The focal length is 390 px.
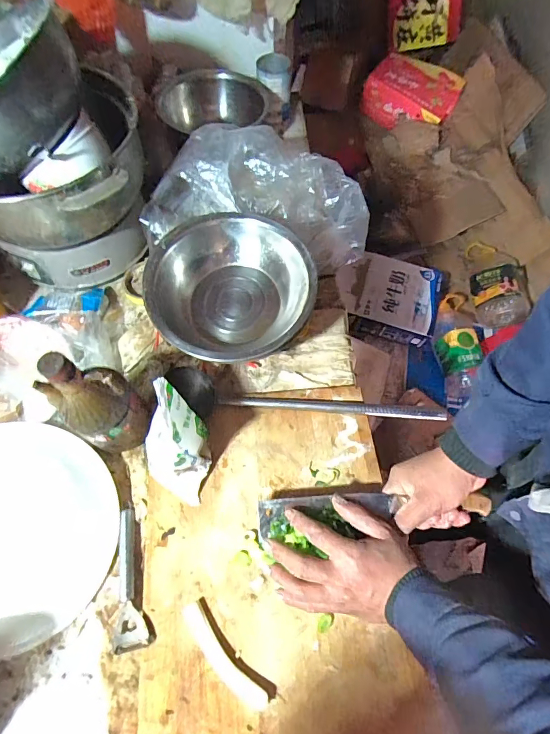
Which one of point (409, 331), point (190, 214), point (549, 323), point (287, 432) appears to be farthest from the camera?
point (409, 331)

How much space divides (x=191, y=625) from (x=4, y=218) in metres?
0.567

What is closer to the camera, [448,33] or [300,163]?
[300,163]

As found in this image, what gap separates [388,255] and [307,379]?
99.5cm

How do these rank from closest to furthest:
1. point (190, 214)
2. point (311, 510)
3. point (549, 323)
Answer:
point (549, 323), point (311, 510), point (190, 214)

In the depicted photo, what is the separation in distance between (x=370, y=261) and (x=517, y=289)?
49.3cm

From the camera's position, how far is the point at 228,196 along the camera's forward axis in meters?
0.660

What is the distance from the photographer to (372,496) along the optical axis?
50.3 centimetres

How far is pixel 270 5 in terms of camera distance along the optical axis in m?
0.841

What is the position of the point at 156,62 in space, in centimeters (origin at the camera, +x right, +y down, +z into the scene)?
(-27.6, -70.6, 91.3)

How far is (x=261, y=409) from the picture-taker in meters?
0.591

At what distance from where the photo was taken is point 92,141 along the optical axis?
0.549m

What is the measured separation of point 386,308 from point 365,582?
1055 mm

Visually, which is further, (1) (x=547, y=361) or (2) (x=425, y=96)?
(2) (x=425, y=96)

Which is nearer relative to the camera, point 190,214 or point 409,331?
point 190,214

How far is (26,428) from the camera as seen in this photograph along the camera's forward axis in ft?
1.780

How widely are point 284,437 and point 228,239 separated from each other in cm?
32.1

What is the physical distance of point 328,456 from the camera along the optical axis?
566 mm

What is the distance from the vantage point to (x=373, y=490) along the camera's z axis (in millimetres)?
543

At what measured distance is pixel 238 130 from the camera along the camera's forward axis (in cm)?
68.2

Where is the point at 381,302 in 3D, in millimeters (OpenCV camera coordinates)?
(365, -223, 1350)

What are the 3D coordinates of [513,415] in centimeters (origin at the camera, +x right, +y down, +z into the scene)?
(26.0, 5.2, 42.8)

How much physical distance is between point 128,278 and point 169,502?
0.399m
